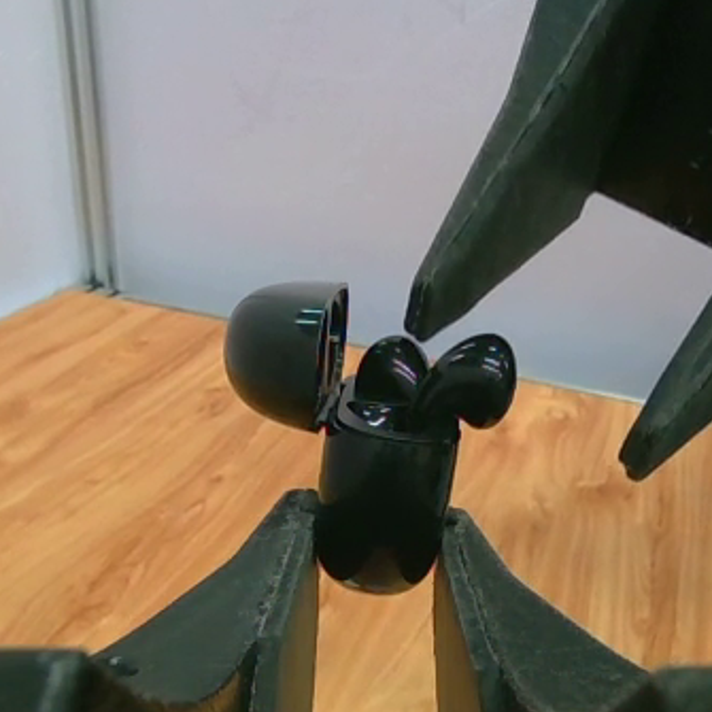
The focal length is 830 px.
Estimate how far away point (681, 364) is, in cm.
12.4
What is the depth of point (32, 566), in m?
0.48
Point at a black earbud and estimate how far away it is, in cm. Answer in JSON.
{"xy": [468, 385], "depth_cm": 12.3}
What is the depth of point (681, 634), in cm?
46.5
